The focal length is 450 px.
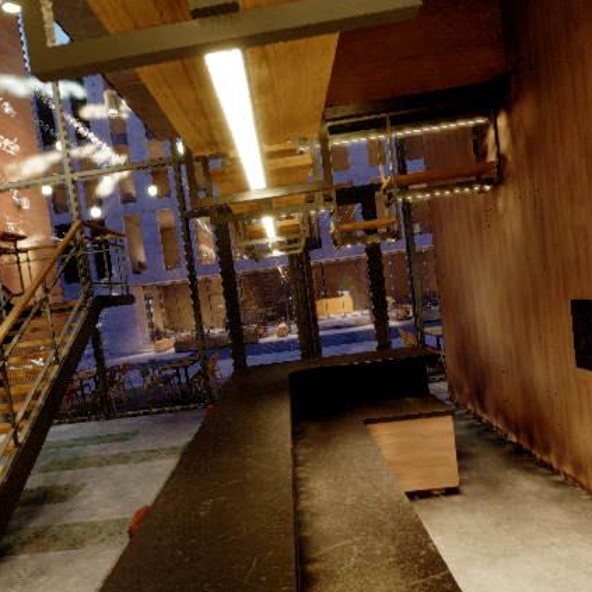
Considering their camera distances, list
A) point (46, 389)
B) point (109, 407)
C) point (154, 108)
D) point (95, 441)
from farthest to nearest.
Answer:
1. point (109, 407)
2. point (95, 441)
3. point (154, 108)
4. point (46, 389)

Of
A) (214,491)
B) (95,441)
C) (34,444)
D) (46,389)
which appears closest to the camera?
(214,491)

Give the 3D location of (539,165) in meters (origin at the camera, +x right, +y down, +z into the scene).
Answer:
(2.08, -1.11, 4.18)

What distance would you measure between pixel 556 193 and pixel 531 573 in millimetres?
2891

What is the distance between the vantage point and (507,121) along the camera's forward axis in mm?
4627

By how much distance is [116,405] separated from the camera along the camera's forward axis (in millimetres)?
9281

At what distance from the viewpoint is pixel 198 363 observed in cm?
1688

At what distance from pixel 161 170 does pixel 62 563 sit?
3076 cm

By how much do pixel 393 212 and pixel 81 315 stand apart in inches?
848

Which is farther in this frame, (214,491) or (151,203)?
(151,203)

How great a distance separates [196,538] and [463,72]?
464 cm

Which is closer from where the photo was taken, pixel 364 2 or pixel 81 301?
pixel 364 2

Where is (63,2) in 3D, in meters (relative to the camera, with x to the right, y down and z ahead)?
(-1.92, -2.40, 3.66)

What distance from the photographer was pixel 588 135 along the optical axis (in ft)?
11.6

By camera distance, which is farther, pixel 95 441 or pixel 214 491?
pixel 95 441

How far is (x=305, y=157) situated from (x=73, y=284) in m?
26.3

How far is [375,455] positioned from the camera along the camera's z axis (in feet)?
10.4

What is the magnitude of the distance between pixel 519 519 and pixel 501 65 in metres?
4.04

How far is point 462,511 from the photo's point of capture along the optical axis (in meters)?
3.81

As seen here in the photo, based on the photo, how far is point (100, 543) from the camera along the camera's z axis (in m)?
3.74

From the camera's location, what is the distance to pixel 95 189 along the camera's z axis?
1247 inches

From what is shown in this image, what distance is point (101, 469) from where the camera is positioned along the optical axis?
555cm

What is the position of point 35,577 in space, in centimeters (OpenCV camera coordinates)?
(-211, 228, 330)
